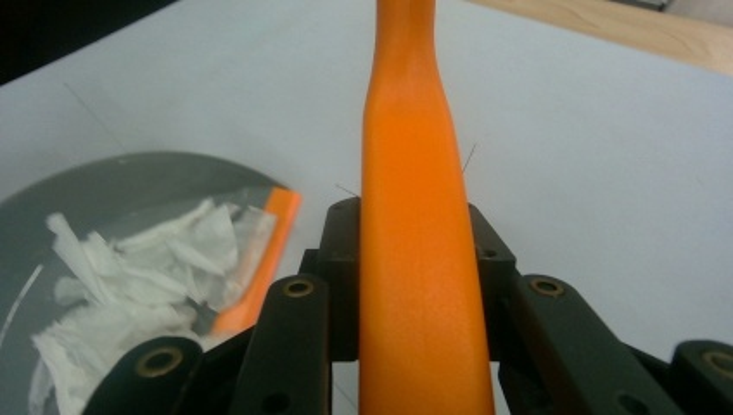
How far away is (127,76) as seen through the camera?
0.323 meters

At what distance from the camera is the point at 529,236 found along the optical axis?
0.629 feet

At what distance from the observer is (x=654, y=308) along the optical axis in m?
0.164

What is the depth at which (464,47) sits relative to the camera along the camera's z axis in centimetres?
29.3

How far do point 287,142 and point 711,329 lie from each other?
9.39 inches

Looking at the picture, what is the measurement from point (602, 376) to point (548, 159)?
0.629 feet

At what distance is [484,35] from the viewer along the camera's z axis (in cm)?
30.0

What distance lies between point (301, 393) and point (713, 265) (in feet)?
0.688

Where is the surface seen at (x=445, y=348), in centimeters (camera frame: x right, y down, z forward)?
(1.4, 2.5, 6.6)

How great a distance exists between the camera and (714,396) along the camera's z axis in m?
0.051

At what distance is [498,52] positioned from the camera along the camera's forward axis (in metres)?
0.284

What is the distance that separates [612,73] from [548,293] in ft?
0.837

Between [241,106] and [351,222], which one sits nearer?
[351,222]

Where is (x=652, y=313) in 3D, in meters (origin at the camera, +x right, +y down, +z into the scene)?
(0.125, 0.047, 0.163)

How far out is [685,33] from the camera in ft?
0.987

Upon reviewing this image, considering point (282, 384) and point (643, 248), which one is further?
point (643, 248)

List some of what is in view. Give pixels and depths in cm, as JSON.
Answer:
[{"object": "handle", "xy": [412, 173], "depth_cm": 8.7}]

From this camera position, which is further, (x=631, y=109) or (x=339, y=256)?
(x=631, y=109)
